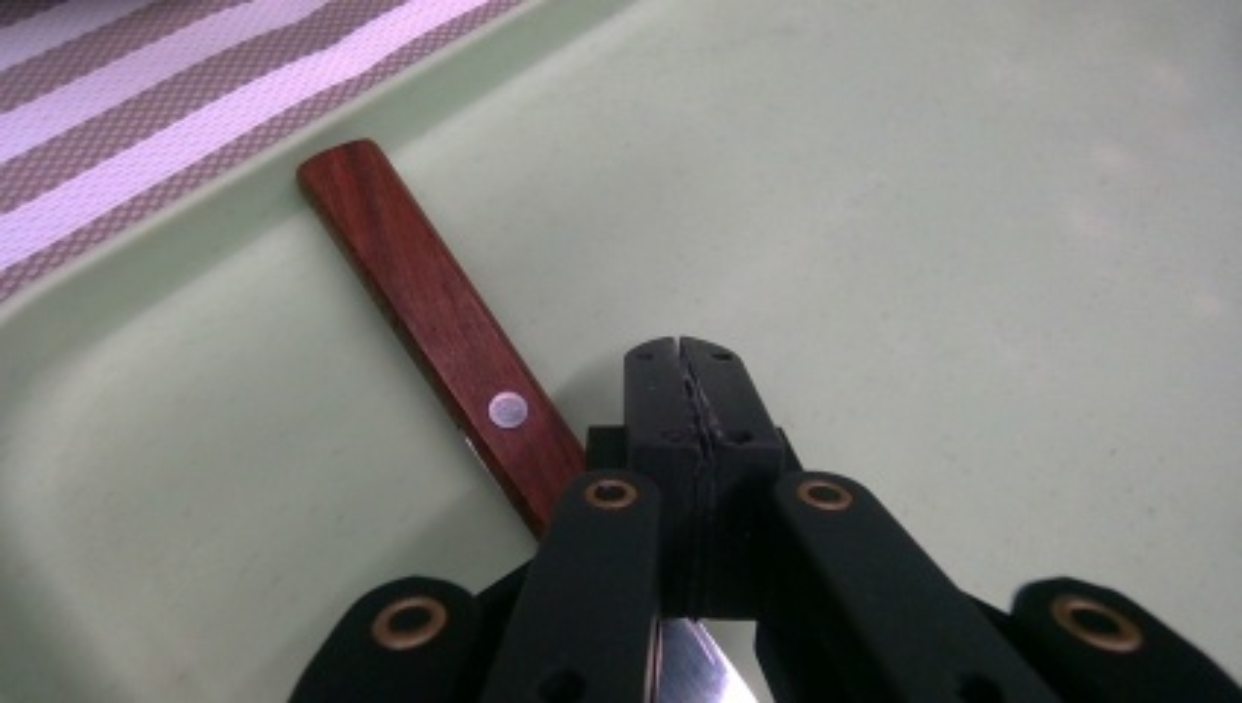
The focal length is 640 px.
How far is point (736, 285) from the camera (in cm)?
13.0
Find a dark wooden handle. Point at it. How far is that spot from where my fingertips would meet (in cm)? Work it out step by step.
Where the fingertips would meet: at (675, 394), depth: about 11.4 cm
Dark wooden handle: at (426, 317), depth: about 11.1 cm
Forward = object depth - fingertip depth = 11.1 - 11.4 = -0.3 cm
Right of the fingertips: about -4.4 cm
Down from the fingertips: about -1.3 cm
Straight-line distance = sqrt(forward^2 + right^2 + down^2) = sqrt((-0.3)^2 + (-4.4)^2 + (-1.3)^2) = 4.6 cm
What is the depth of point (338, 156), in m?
0.120
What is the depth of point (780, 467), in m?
0.076
